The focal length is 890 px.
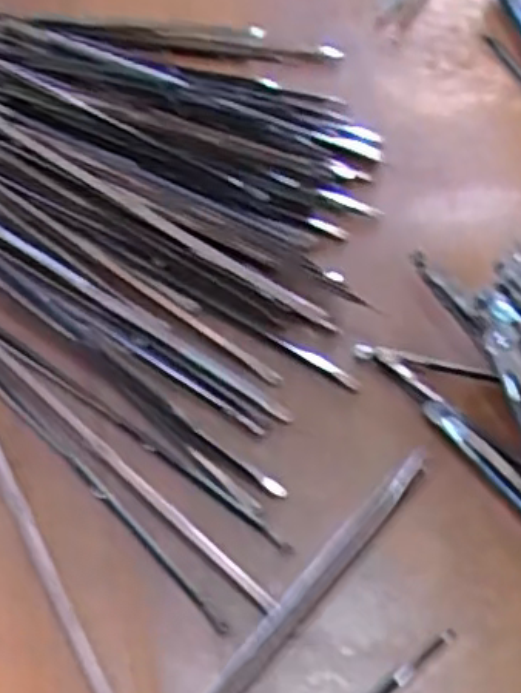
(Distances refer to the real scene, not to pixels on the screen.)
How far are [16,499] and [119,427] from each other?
0.043 metres

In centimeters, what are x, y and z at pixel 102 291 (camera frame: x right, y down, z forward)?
(-6.2, -2.1, 35.6)

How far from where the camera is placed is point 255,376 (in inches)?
13.25

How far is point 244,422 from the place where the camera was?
12.69 inches

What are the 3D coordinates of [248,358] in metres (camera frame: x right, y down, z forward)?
(-0.004, 0.005, 0.342)

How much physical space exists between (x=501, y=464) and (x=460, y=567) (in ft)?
0.139

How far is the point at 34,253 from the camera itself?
14.37 inches

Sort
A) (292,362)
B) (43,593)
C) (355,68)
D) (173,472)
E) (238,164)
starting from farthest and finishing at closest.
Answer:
(355,68) → (238,164) → (292,362) → (173,472) → (43,593)

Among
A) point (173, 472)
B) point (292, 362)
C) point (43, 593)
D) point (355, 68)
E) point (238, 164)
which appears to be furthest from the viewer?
point (355, 68)

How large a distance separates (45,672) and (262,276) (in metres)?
0.172

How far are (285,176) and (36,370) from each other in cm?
14.1

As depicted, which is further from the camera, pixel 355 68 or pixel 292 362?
pixel 355 68

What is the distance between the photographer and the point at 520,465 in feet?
1.015

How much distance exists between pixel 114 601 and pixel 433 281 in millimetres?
175

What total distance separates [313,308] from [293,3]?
24.9cm

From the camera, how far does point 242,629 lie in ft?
0.900

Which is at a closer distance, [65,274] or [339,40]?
[65,274]

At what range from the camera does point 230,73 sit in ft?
1.515

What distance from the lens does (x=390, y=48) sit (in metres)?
0.481

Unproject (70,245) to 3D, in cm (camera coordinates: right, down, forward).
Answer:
(-7.7, -4.1, 37.0)

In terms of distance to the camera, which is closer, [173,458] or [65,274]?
[173,458]

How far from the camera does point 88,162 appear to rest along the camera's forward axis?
15.50 inches

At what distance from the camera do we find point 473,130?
0.431m
